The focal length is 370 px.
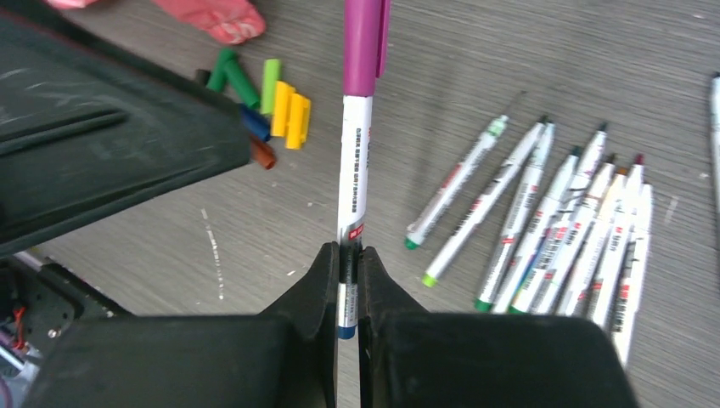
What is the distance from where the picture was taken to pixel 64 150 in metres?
0.09

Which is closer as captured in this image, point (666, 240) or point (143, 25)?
point (666, 240)

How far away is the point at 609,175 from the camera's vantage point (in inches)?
8.64

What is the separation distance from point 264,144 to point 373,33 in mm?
194

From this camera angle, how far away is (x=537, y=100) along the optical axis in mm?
234

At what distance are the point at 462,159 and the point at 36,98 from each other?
216mm

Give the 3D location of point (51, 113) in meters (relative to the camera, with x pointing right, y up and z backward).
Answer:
(-0.075, 0.024, -0.090)

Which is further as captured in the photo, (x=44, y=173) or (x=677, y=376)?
(x=677, y=376)

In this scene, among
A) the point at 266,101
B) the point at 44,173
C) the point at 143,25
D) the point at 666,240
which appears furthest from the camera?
the point at 143,25

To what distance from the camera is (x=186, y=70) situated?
314 millimetres

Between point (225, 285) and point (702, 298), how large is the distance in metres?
0.33

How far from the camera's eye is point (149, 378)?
31 millimetres

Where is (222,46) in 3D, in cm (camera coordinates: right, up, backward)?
(-11.0, 13.4, -30.2)

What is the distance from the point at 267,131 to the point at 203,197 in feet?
0.28

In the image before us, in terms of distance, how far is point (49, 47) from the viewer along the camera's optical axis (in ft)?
0.28

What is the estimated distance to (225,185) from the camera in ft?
1.01

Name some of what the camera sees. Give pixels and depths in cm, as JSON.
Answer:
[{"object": "white pen", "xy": [352, 162], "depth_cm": 12.6}]

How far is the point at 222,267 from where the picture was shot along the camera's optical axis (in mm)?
314
